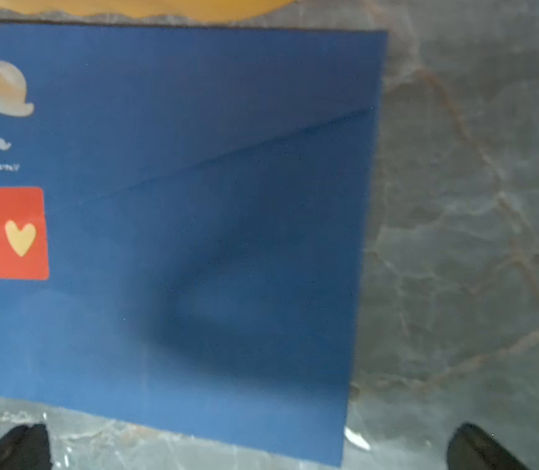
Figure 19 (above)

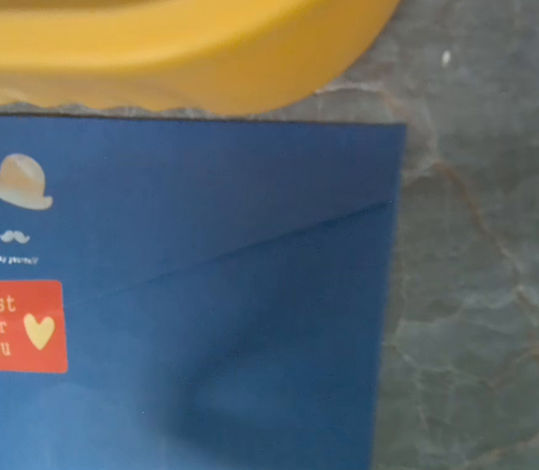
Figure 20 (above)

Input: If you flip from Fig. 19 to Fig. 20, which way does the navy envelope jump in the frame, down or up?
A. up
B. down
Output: B
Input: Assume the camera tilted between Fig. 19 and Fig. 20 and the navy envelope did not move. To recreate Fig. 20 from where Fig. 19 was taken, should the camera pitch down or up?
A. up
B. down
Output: A
